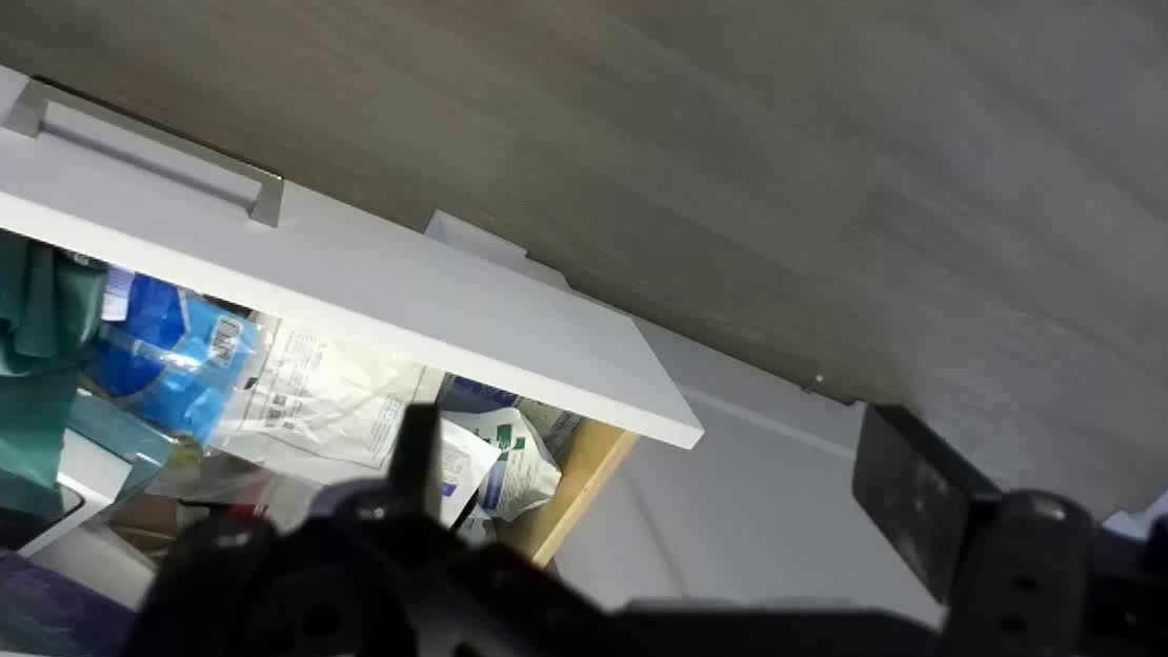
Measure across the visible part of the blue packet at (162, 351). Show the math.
Real span: about 8.9 cm
Edge pixels: (107, 323), (233, 388)
Span in the image = sqrt((233 - 107)^2 + (388 - 323)^2) = 142 px
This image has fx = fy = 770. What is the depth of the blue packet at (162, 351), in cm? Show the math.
Distance = focal length * real span / span in the image = 770 * 8.9 / 142 = 48.3 cm
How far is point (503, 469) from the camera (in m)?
0.638
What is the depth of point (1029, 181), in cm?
129.0
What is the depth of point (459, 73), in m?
1.024
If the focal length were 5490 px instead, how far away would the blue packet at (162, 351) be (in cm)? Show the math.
Distance = focal length * real span / span in the image = 5490 * 8.9 / 142 = 344.1 cm
